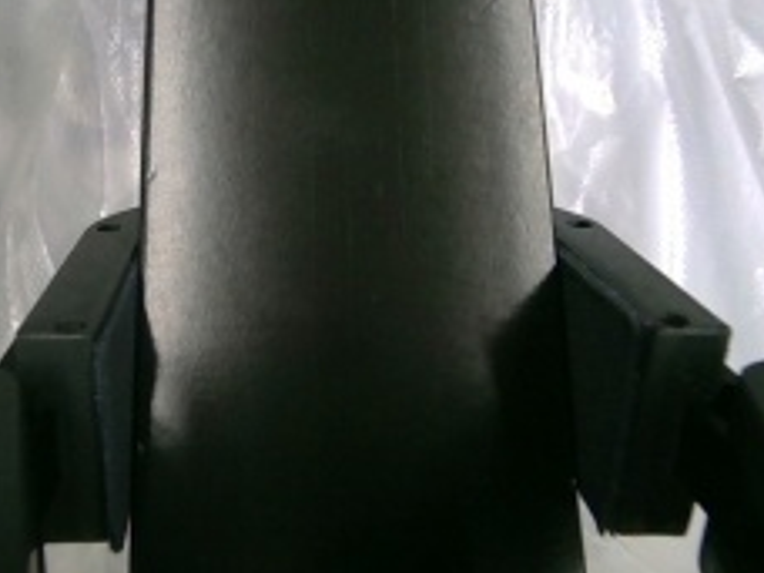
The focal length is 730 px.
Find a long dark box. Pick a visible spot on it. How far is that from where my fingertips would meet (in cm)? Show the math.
Where the fingertips would meet: pixel (334, 249), depth ≈ 11.2 cm
Long dark box: pixel (360, 470), depth ≈ 7.3 cm
Ahead = object depth - fingertip depth = 7.3 - 11.2 = -3.9 cm
Right of the fingertips ≈ 0.0 cm
Down from the fingertips ≈ 2.0 cm
Distance = sqrt(ahead^2 + right^2 + down^2) = sqrt((-3.9)^2 + 0.0^2 + 2.0^2) = 4.4 cm
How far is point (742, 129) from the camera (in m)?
0.183
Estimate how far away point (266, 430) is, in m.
0.074
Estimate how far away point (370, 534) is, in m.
0.071
